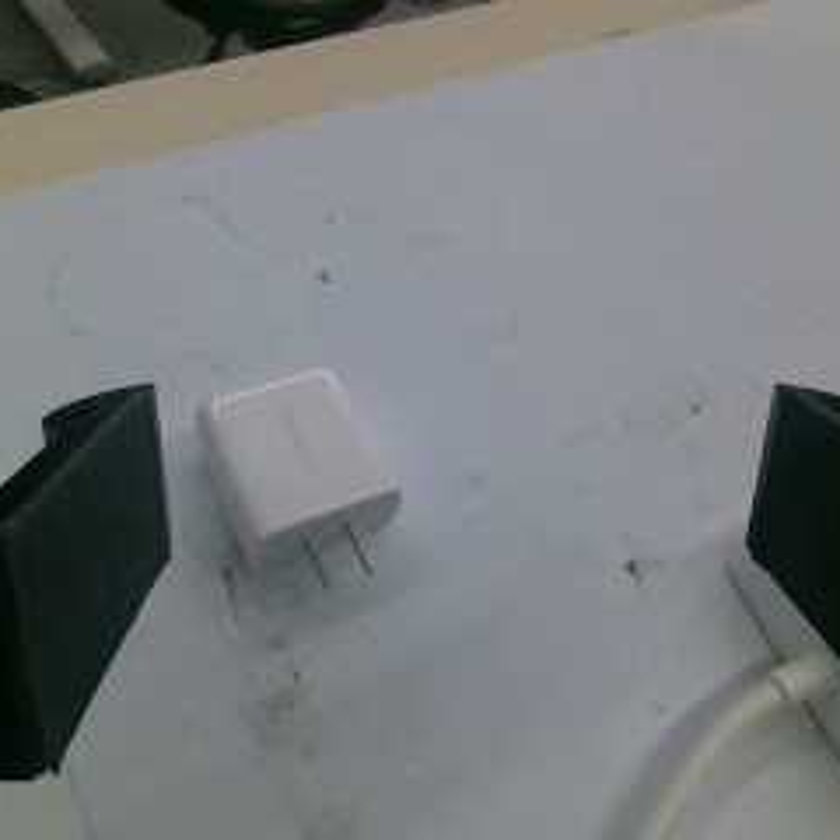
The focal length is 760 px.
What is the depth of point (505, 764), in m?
0.200
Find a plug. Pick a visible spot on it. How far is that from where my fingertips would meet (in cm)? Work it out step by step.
Where the fingertips would meet: pixel (461, 463), depth ≈ 11.2 cm
Plug: pixel (302, 467), depth ≈ 21.6 cm
Ahead = object depth - fingertip depth = 21.6 - 11.2 = 10.4 cm
Right of the fingertips ≈ -3.5 cm
Down from the fingertips ≈ 0.7 cm
Distance = √(ahead² + right² + down²) = √(10.4² + (-3.5)² + 0.7²) = 11.0 cm
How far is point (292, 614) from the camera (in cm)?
21.7
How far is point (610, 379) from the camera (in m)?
0.286
